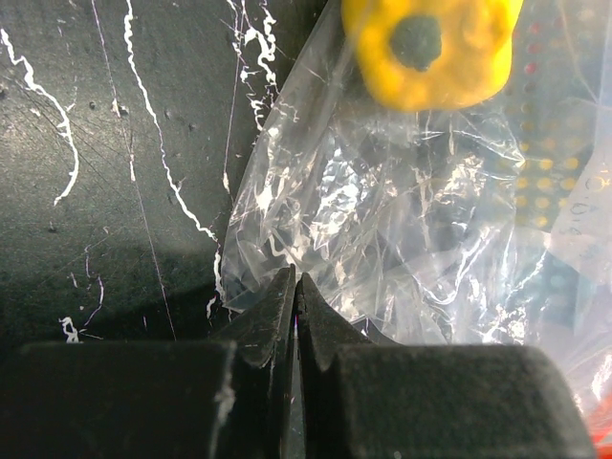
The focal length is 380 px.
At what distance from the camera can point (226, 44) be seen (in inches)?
5.01

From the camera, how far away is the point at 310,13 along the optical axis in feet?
0.51

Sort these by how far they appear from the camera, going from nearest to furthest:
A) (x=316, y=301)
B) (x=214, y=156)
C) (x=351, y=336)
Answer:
(x=351, y=336) → (x=316, y=301) → (x=214, y=156)

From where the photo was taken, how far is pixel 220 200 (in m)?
0.13

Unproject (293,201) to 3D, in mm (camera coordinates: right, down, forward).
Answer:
(-3, -13, 159)

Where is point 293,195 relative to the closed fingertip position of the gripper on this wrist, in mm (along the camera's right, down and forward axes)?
(-1, -34, 9)

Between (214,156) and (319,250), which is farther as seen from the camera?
(319,250)

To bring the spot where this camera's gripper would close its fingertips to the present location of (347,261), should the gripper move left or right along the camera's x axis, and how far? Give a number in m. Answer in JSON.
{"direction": "right", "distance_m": 0.026}

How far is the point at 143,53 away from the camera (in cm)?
10.7

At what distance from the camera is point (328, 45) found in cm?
16.6

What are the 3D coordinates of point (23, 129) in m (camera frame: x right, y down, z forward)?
(-0.066, -0.024, 0.088)

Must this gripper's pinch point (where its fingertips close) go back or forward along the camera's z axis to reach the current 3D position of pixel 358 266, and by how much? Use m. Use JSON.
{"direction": "forward", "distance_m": 0.045}

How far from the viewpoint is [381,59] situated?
0.17 meters

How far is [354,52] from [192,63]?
0.08m

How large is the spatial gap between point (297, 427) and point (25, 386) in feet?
0.55

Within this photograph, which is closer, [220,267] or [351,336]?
[351,336]

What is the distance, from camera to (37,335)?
94mm

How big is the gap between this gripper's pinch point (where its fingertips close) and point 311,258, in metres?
0.02

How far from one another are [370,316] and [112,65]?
0.17 metres

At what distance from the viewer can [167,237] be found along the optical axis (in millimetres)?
118

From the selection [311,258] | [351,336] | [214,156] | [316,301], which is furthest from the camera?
[311,258]

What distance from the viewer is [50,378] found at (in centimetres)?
3.2

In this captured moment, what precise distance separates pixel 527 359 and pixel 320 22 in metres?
0.17

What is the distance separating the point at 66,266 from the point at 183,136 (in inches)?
2.01

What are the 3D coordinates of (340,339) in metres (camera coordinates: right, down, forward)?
(0.009, 0.023, 0.080)

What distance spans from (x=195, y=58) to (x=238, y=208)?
5.2cm

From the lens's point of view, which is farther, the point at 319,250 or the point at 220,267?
the point at 319,250
